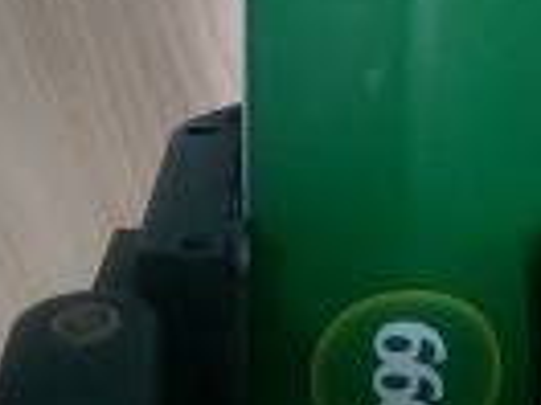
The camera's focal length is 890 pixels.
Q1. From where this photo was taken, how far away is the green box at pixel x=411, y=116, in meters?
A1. 0.077 m.

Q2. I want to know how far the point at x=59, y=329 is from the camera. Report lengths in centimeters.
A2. 7.3 cm.

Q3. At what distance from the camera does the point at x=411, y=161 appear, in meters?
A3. 0.078 m.

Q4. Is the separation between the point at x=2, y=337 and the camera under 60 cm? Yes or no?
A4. Yes.

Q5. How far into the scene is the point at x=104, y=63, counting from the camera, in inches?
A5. 12.9 in.

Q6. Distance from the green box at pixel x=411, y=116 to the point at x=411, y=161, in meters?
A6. 0.004 m.

